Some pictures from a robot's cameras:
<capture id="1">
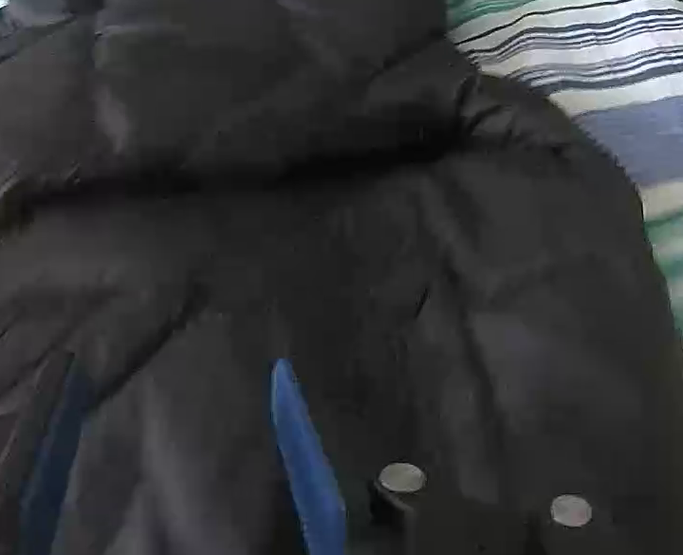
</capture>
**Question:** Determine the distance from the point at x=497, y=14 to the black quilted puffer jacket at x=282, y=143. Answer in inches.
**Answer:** 6.5 inches.

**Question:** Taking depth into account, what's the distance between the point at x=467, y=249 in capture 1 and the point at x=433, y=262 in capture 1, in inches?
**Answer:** 0.4 inches.

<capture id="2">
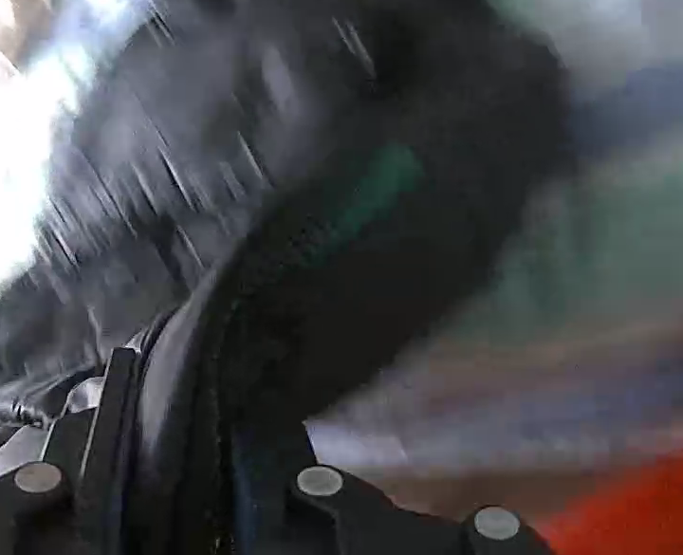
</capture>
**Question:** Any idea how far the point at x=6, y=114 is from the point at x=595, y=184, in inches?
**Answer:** 33.3 inches.

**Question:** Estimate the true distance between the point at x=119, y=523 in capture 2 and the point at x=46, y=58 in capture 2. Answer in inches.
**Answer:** 33.8 inches.

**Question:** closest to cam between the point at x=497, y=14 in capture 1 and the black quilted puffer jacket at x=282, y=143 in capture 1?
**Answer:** The black quilted puffer jacket at x=282, y=143 in capture 1.

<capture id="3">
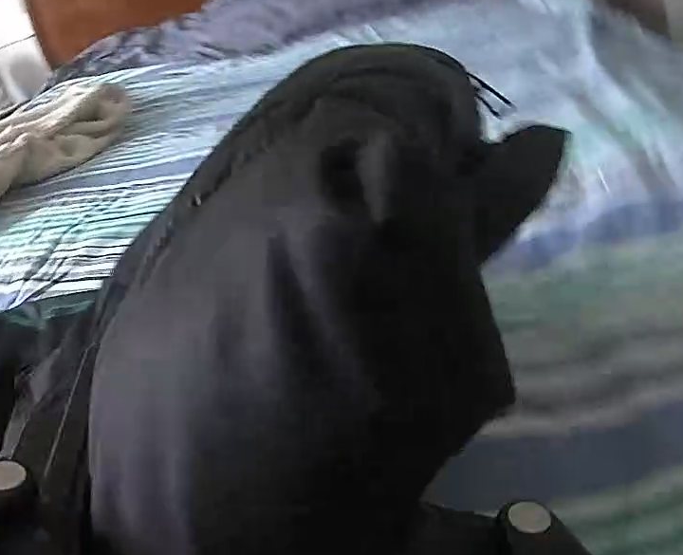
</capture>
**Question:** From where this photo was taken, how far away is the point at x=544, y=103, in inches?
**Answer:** 26.1 inches.

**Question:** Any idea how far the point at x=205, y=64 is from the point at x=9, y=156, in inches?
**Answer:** 23.4 inches.

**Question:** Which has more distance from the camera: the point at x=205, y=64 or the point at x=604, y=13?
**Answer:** The point at x=205, y=64.

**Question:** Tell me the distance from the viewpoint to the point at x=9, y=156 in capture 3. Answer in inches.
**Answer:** 29.7 inches.

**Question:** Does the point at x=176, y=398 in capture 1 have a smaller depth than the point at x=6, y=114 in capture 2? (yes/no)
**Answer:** Yes.

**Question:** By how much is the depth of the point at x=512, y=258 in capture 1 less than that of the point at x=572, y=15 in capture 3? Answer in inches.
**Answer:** 31.8 inches.

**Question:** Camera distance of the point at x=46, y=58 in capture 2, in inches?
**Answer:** 29.1 inches.

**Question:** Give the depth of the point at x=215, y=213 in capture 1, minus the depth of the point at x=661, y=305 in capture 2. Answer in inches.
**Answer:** -2.2 inches.

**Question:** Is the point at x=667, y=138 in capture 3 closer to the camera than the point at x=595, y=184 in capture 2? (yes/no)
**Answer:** No.

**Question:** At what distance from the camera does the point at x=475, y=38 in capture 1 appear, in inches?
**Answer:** 11.0 inches.

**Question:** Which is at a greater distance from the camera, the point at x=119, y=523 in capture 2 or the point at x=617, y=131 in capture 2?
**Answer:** The point at x=617, y=131 in capture 2.

